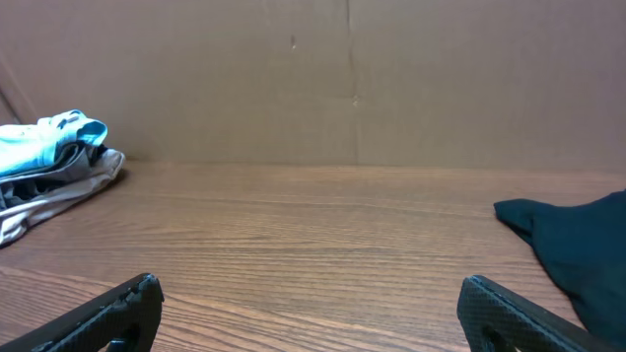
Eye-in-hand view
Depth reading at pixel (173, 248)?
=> around 44 centimeters
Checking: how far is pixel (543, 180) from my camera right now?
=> around 52 centimeters
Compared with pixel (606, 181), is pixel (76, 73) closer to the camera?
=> no
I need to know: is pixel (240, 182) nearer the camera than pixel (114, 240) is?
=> no
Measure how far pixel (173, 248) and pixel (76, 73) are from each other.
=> around 55 centimeters
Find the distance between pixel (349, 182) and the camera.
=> around 58 centimeters
